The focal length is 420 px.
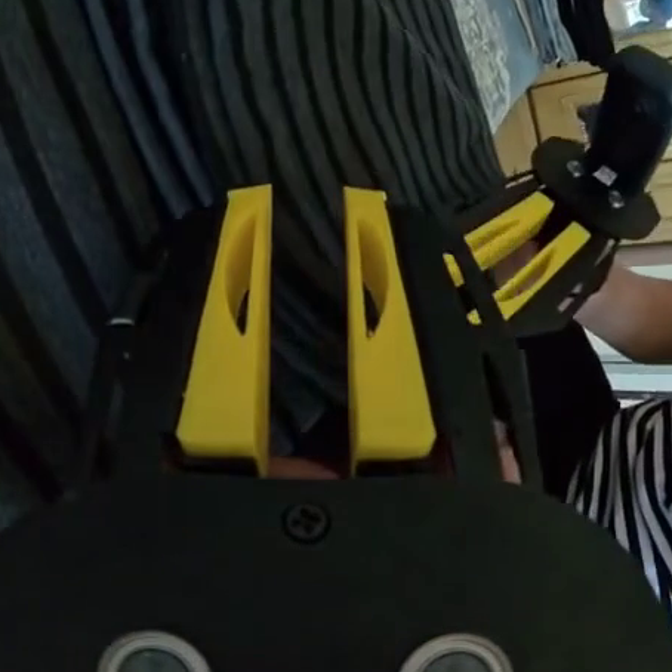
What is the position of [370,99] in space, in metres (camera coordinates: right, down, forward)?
(0.022, -0.136, 0.214)

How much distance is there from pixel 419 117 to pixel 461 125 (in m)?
0.07

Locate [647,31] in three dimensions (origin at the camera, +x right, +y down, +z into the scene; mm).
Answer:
(1036, -857, 854)

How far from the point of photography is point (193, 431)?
0.07 meters

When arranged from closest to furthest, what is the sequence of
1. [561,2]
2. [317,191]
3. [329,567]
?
[329,567]
[317,191]
[561,2]

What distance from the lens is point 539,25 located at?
27.15 inches

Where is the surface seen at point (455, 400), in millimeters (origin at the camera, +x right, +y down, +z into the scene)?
(21, 12, 76)

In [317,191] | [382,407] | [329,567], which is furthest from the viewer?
[317,191]

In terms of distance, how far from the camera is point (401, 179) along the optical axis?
24.7 cm

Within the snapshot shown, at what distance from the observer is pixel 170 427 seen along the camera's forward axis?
70 mm

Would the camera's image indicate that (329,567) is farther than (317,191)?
No

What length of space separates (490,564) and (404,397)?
0.107 ft

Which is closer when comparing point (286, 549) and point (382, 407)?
point (286, 549)

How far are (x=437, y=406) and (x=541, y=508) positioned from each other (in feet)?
0.08

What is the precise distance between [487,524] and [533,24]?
1.04 metres

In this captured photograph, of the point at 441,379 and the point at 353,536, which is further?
the point at 441,379

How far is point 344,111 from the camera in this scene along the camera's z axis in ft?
0.65

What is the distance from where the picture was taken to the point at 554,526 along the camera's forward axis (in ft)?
0.18

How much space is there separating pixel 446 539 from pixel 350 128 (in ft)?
0.67

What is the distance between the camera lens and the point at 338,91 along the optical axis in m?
0.19

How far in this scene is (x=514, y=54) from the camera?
24.41 inches

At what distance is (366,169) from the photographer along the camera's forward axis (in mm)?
219
